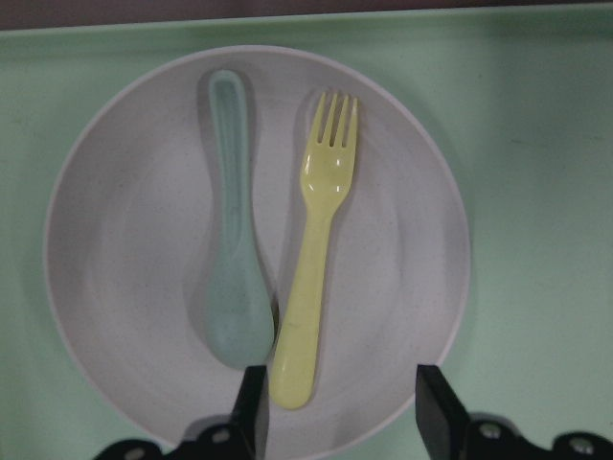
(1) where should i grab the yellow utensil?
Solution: by the handle, not the tines
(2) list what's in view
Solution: A yellow fork and a grey-green spoon on a round off-white plate, on a light-green tray, with dark gripper fingers at the bottom edge.
(3) i need the depth for the grey-green spoon at (x=230, y=278)
I need it in inches.
Solution: 8.6 inches
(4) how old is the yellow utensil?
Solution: can't tell from a photo
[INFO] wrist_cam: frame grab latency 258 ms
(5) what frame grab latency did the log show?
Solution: The log shows a frame grab latency of 258 ms.
